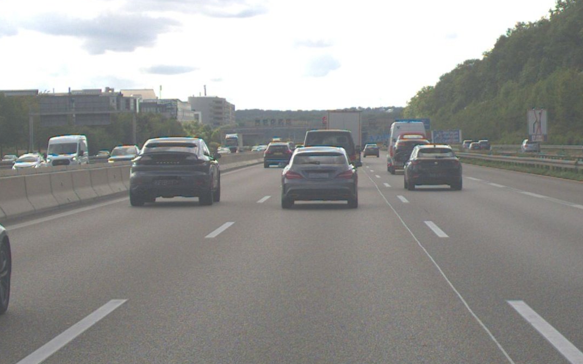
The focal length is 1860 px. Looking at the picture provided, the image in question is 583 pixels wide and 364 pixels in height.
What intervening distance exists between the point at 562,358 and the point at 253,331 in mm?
2874

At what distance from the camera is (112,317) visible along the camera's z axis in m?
16.1

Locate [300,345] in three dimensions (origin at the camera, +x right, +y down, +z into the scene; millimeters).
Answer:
(66, 1209, 13851)

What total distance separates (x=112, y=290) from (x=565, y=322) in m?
5.39

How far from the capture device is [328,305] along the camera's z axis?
56.5 ft

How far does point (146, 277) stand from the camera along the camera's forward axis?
68.1 ft

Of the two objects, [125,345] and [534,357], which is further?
[125,345]

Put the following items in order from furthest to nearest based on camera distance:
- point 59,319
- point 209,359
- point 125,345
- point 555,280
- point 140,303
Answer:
point 555,280, point 140,303, point 59,319, point 125,345, point 209,359

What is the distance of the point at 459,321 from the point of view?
50.9 ft

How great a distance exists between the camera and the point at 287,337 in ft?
47.5

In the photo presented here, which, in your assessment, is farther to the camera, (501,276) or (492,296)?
(501,276)

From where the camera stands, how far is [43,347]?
13760 mm

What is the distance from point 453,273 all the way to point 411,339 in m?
7.14

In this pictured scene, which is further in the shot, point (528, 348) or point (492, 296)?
point (492, 296)

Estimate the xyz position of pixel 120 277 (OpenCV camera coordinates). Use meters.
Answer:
(-1.89, 1.05, 20.67)

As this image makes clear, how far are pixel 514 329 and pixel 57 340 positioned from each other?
3.63m

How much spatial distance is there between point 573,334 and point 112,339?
11.6 feet

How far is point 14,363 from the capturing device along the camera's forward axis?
12883 mm

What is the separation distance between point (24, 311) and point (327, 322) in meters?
2.91

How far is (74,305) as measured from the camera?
17.3 meters

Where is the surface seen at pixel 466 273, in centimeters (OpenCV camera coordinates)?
(197, 102, 2095)

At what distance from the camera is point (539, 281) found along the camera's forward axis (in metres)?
19.6

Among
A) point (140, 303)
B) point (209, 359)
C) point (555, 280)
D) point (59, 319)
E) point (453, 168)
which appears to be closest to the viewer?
point (209, 359)
